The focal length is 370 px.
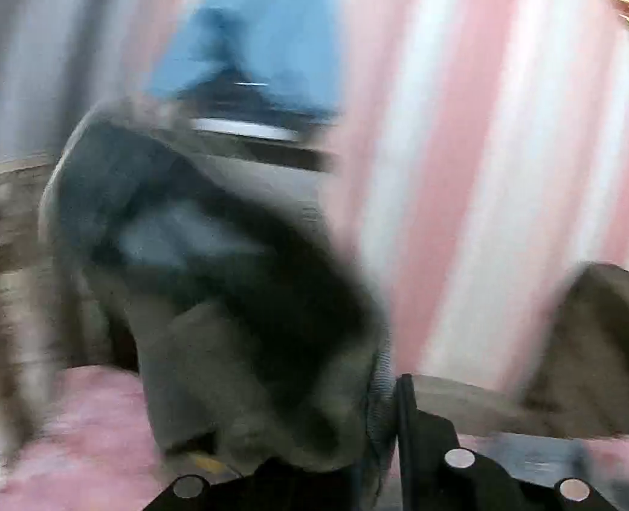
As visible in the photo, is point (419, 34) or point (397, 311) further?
point (397, 311)

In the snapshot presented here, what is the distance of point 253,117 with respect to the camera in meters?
0.565

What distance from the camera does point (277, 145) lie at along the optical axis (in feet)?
1.557

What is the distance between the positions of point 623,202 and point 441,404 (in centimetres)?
73.4

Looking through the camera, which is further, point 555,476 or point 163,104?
point 163,104

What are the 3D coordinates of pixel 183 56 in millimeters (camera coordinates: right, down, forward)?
(-230, -333, 534)

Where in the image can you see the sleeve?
[235, 319]

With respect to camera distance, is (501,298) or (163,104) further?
(501,298)

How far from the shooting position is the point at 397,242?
82.5cm

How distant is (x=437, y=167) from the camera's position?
30.18 inches

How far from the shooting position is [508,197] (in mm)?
762

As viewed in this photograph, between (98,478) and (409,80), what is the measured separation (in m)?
0.838

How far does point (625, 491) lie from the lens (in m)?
0.271

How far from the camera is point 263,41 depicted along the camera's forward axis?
493mm

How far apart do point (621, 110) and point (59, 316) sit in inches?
51.87

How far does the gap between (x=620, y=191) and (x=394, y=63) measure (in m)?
0.649

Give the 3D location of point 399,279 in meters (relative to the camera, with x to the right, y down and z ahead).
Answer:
(0.196, 0.055, 0.851)

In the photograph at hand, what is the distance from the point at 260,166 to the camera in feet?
1.546
